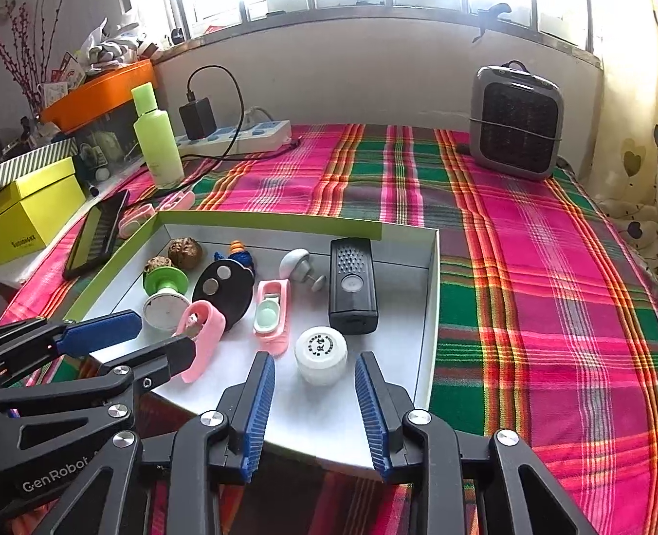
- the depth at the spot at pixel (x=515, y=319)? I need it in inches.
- Estimated at 6.7 inches.
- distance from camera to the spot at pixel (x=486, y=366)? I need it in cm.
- About 14.9 centimeters from the camera.
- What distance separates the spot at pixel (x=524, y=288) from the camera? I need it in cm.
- 18.7 centimeters.
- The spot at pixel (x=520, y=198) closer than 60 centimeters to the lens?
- Yes.
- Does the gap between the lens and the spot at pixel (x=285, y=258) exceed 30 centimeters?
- No.
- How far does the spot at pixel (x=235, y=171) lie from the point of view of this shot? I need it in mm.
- Depth: 365 millimeters.
